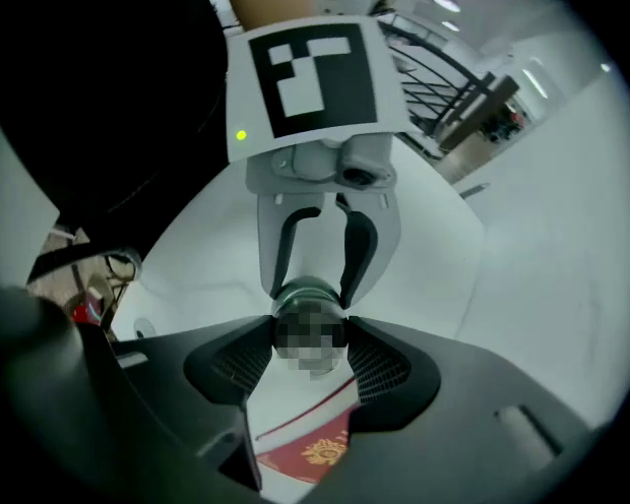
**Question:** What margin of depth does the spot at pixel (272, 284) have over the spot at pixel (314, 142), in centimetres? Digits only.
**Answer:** 5

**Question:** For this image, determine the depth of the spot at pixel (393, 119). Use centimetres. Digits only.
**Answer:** 7

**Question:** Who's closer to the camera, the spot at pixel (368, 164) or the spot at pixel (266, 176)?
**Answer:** spot at pixel (368, 164)

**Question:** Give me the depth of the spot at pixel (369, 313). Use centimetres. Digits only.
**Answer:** 23

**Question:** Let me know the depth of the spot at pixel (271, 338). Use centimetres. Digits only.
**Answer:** 8

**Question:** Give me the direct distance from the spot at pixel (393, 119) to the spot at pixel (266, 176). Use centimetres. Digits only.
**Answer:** 9

